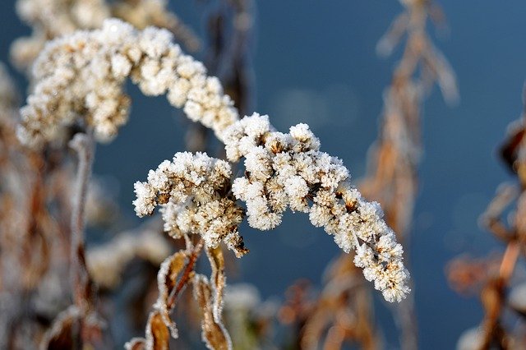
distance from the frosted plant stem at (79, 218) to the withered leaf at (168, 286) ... 54 millimetres
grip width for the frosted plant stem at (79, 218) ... 4 millimetres
